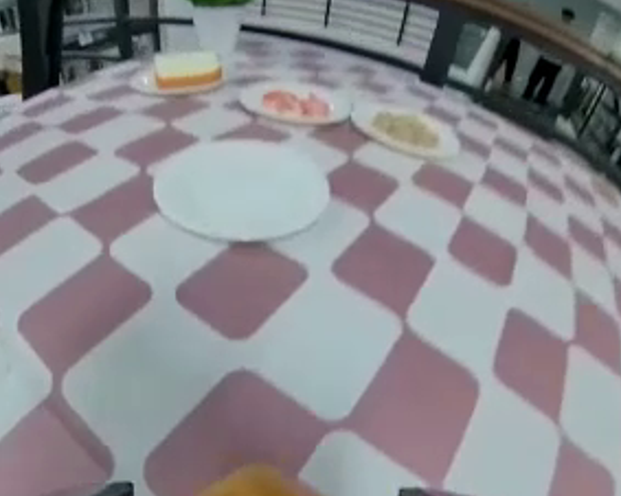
<question>Estimate depth: the pink-and-white checked tablecloth at pixel x=268, y=286. Roughly is fine. Don't use digits.</question>
<answer>twenty-two centimetres</answer>
<question>Estimate depth: the surface at x=422, y=367. Roughly is fine. Don't use digits.</question>
<answer>twenty centimetres</answer>
<question>Estimate depth: the surface at x=18, y=238. Roughly is fine. Don't use digits.</question>
<answer>twenty-two centimetres</answer>
<question>Estimate depth: the surface at x=426, y=233. Roughly is fine. Don't use digits.</question>
<answer>thirty-one centimetres</answer>
<question>Estimate depth: the surface at x=380, y=288. Roughly is fine. Don't use digits.</question>
<answer>twenty-four centimetres</answer>
<question>Estimate depth: the surface at x=97, y=80. Roughly is fine. Don't use digits.</question>
<answer>fifty-two centimetres</answer>
<question>camera to the surface at x=170, y=393 distance pls
Roughly is fine. Don't use digits.</question>
<answer>fifteen centimetres</answer>
